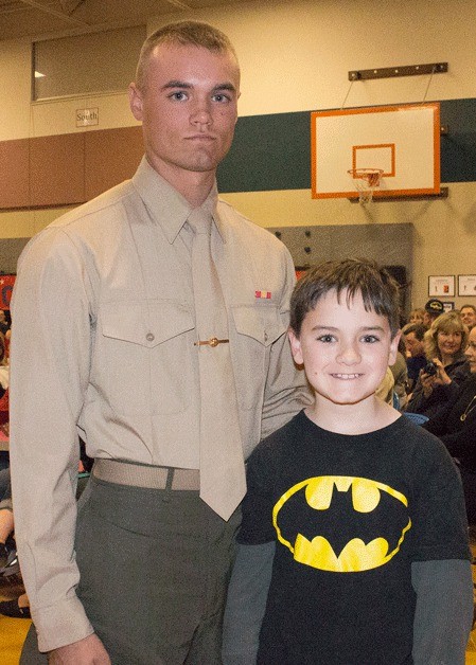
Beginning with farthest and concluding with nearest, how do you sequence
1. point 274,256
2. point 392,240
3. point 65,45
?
point 65,45
point 392,240
point 274,256

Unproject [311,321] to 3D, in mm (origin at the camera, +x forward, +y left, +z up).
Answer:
(1821, -163, 25)

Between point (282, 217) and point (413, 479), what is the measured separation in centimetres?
1188

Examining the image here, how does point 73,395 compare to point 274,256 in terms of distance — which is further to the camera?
point 274,256

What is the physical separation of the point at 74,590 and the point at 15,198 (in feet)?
47.3

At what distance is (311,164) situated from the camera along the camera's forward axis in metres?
12.8

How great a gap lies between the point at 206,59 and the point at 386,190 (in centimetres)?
1019

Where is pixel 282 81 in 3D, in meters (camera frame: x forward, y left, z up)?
(13.24, -0.72, 4.08)

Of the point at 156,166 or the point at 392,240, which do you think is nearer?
the point at 156,166

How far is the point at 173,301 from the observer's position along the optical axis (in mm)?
1909

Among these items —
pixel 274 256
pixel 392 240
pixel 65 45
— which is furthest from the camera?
pixel 65 45

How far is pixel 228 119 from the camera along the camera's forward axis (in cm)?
203

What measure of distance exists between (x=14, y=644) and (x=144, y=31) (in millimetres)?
12121

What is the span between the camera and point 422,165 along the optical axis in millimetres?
11617

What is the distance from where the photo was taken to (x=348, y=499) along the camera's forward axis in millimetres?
1701

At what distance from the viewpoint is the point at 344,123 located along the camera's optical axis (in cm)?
1205

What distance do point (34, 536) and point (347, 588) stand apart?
66 cm

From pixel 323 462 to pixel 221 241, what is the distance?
654mm

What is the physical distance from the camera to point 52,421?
5.69 ft

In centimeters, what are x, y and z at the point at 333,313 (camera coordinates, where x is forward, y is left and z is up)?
(179, -21, 4)

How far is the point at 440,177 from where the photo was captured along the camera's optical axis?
39.5 feet

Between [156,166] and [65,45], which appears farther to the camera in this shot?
[65,45]

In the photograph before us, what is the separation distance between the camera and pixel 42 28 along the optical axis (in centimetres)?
1480
